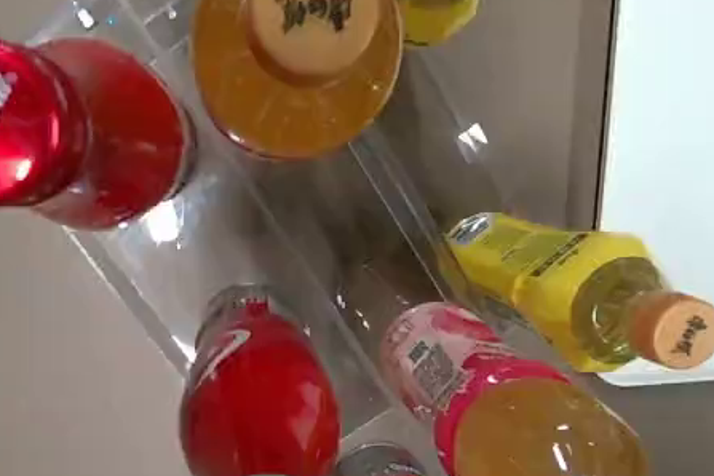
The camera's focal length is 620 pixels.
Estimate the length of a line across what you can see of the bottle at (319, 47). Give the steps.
True size ≈ 5.9 cm
Edge pixels: (192, 47), (400, 47)
Apparent size = 400 − 192 = 208 px
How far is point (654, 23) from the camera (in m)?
0.415
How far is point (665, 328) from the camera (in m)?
0.242
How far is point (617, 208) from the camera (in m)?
0.446
